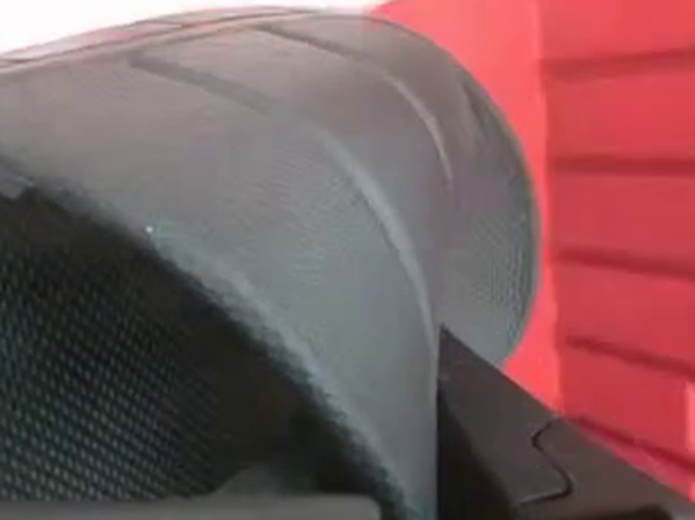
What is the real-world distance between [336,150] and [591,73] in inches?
7.03

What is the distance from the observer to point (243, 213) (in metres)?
0.075

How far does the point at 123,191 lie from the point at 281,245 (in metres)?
0.016

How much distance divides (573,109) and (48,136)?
21.4cm

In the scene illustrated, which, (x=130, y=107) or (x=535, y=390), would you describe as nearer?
(x=130, y=107)

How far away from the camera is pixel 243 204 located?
0.076 meters

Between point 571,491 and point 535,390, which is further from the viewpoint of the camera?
point 535,390

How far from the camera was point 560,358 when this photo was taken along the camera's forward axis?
0.279m

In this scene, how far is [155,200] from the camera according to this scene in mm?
69

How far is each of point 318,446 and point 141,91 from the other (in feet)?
0.157

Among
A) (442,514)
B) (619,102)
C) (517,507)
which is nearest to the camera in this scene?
(517,507)

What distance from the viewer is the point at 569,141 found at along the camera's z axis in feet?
0.841

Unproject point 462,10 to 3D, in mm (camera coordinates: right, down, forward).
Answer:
(38, -82, 238)

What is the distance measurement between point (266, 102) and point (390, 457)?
0.165 feet

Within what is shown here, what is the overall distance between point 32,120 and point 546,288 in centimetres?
23.0

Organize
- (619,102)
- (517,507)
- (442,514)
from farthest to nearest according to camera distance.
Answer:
(619,102) → (442,514) → (517,507)

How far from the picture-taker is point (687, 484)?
0.245 m

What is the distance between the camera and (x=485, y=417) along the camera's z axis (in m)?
0.076

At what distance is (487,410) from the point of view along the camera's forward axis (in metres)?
0.078

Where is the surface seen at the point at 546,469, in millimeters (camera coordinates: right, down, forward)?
(17, 18, 65)

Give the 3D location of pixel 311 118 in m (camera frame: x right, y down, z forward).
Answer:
(-0.005, -0.019, 0.096)

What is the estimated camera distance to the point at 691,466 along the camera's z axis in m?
0.242

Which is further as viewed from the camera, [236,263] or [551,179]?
[551,179]
